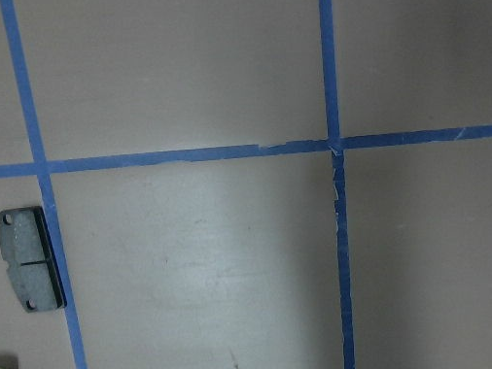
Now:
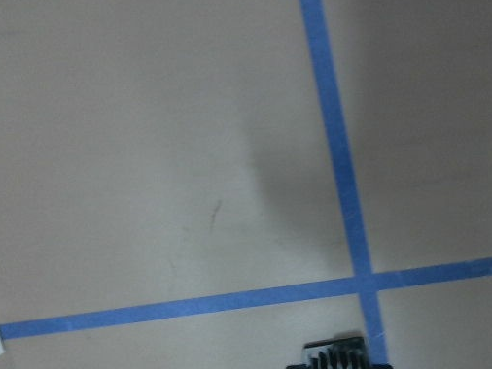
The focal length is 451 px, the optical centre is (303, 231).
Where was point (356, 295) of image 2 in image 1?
[37, 176]
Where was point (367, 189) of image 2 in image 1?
[39, 103]
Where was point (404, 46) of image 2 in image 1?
[56, 13]
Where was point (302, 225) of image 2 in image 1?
out of view
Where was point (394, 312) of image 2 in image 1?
[63, 189]
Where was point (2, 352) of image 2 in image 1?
out of view
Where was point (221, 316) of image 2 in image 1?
out of view
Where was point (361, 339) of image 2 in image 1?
[41, 207]
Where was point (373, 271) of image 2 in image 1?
[48, 159]
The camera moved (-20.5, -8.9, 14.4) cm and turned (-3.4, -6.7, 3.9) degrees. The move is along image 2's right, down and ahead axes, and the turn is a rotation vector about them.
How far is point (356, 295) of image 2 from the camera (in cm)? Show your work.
In image 1: (37, 176)
Lens distortion: small
Without the rotation = (37, 176) rotated by (3.4, 6.7, -3.9) degrees = (98, 168)
Shift in x = 98 - 356 = -258 px
Pixels from centre = 98 - 303 = -205 px
Depth = (focal length * move right - pixels from centre * move ahead) / shift = (451 * (-20.5) - (-205) * 14.4) / (-258) = (-9245.5 - (-2952)) / (-258) = -6293.5 / (-258) = 24.4 cm
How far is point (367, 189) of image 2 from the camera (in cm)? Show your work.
In image 1: (39, 103)
Lens distortion: small
Without the rotation = (39, 103) rotated by (3.4, 6.7, -3.9) degrees = (93, 98)
Shift in x = 93 - 367 = -274 px
Pixels from centre = 93 - 303 = -210 px
Depth = (focal length * move right - pixels from centre * move ahead) / shift = (451 * (-20.5) - (-210) * 14.4) / (-274) = (-9245.5 - (-3024)) / (-274) = -6221.5 / (-274) = 22.7 cm
